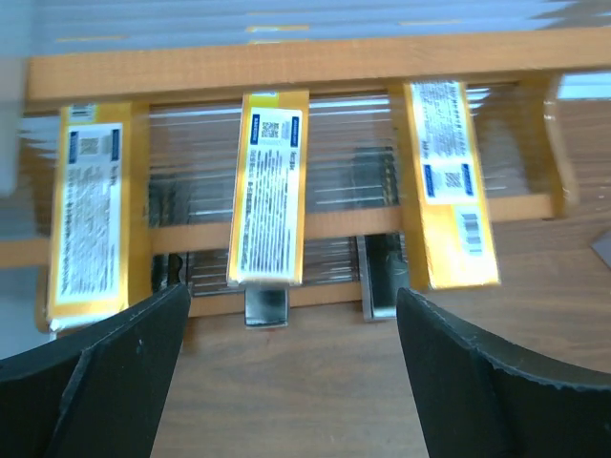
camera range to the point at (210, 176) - 29 cm
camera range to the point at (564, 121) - 50 cm
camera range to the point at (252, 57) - 16 cm
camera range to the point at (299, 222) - 24 cm
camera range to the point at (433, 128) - 26 cm
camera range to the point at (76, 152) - 25 cm
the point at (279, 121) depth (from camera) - 26 cm
